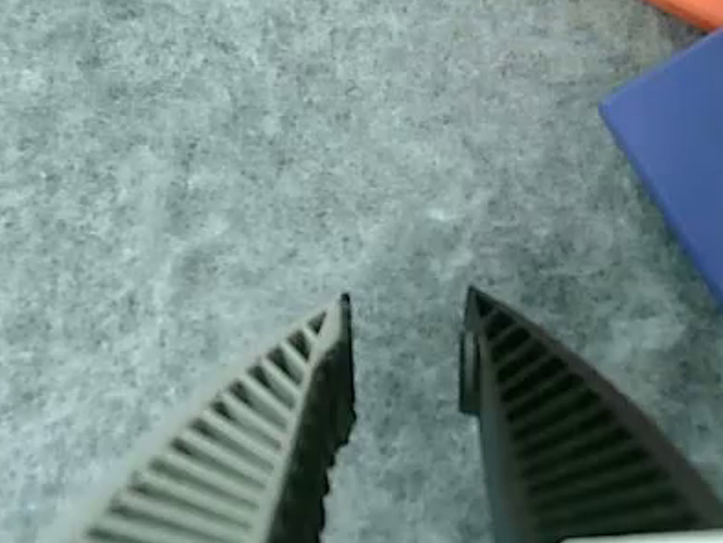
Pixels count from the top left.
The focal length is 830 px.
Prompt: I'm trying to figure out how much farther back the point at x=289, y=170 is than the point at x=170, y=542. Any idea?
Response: About 7.3 cm

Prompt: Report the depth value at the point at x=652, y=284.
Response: About 14.7 cm

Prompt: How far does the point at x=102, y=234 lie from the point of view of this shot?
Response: About 16.3 cm

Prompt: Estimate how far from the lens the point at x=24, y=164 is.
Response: About 16.7 cm

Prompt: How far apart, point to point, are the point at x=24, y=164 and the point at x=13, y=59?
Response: About 2.2 cm

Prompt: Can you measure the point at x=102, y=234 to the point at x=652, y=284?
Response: About 10.3 cm

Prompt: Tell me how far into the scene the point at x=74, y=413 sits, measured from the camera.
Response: About 15.9 cm

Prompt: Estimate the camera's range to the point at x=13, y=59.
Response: About 17.1 cm

